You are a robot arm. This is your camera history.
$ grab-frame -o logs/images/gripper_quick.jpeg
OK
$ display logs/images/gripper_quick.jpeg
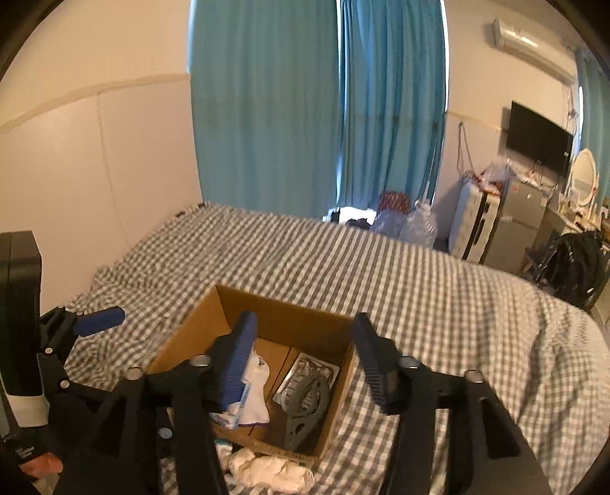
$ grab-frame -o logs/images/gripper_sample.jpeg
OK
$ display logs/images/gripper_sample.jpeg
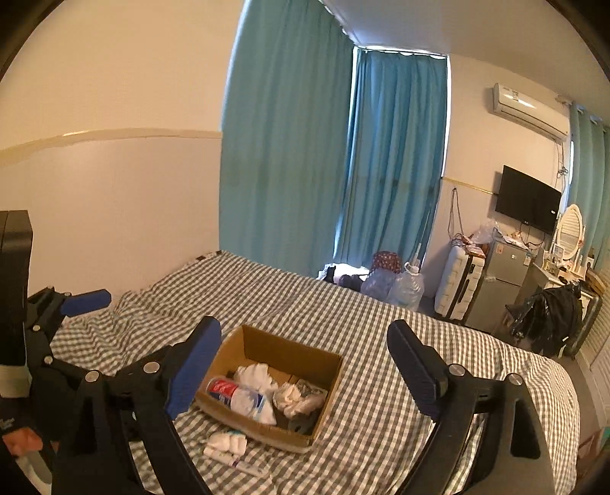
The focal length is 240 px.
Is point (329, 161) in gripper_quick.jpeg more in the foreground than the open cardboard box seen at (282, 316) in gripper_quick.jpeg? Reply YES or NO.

NO

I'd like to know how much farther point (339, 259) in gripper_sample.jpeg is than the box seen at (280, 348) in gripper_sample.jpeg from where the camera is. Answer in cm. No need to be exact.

approximately 204 centimeters

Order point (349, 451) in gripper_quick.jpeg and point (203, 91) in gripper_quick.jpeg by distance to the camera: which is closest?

point (349, 451) in gripper_quick.jpeg

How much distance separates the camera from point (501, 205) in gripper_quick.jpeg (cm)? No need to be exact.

approximately 121 centimeters

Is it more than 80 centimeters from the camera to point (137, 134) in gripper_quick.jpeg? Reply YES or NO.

NO

